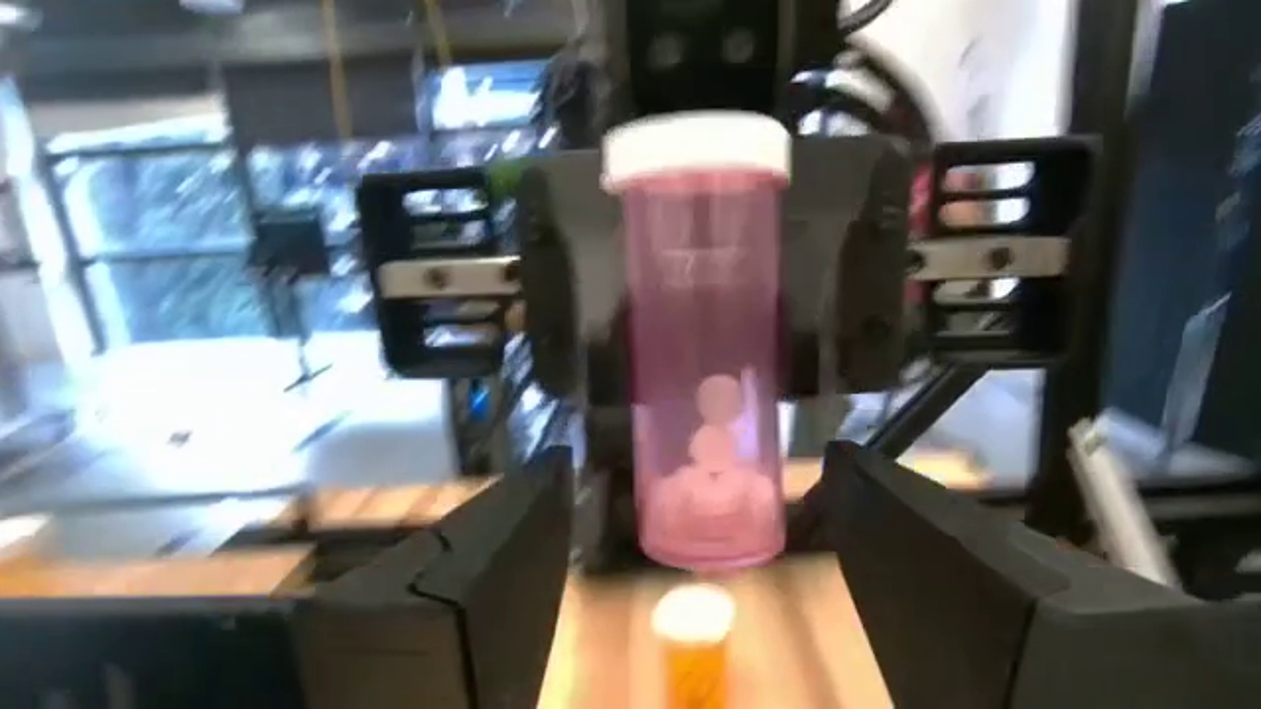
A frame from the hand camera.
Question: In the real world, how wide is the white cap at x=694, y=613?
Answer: The width across the white cap at x=694, y=613 works out to 0.049 meters.

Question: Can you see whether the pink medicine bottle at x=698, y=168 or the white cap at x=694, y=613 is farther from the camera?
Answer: Depth comparison of the pink medicine bottle at x=698, y=168 and the white cap at x=694, y=613: the farther is the white cap.

